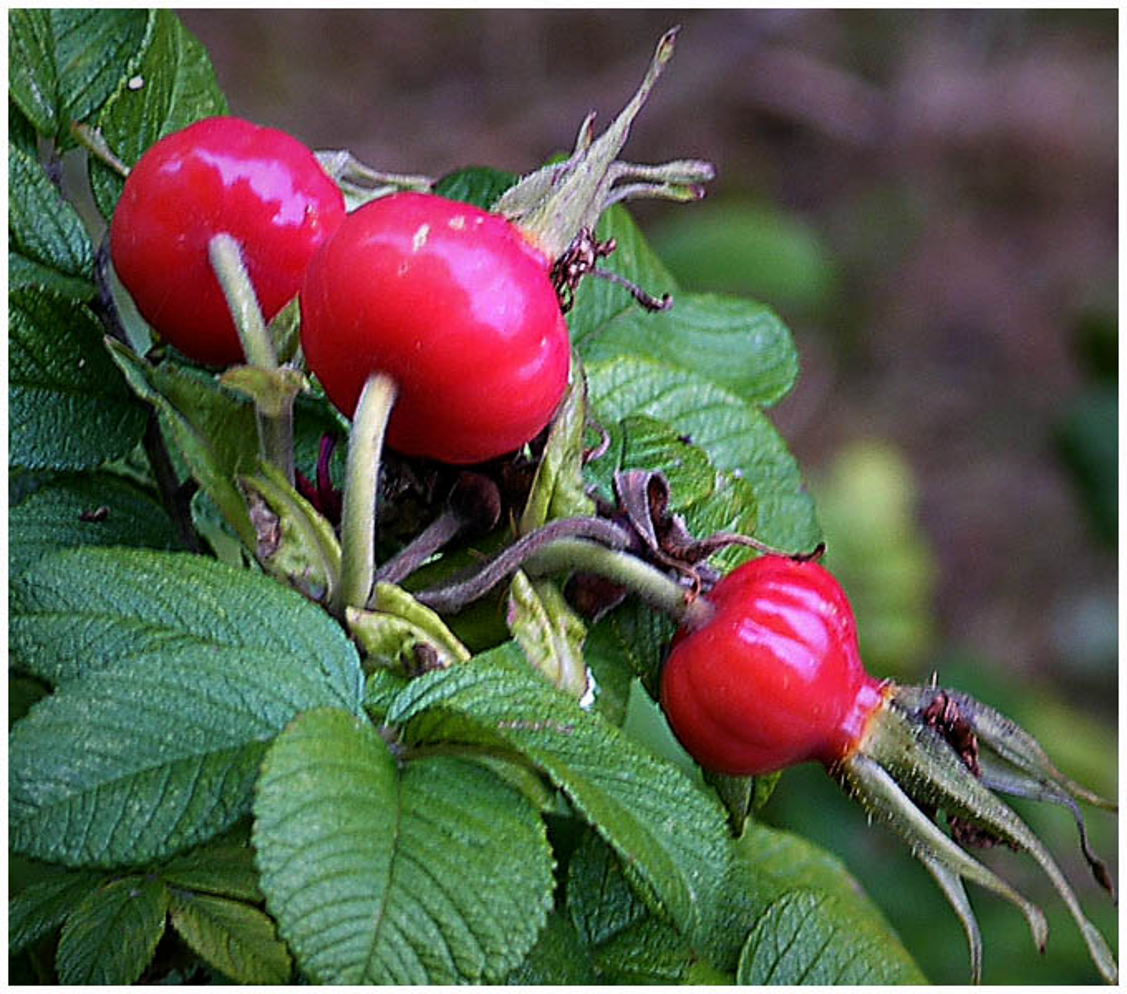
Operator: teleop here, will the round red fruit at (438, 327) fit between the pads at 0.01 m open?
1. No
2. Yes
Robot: 1
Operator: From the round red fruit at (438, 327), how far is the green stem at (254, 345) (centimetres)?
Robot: 1.7 cm
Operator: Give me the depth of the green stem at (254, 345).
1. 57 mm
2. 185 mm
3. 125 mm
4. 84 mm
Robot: 2
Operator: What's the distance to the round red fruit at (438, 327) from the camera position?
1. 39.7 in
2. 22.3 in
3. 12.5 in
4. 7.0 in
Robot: 4
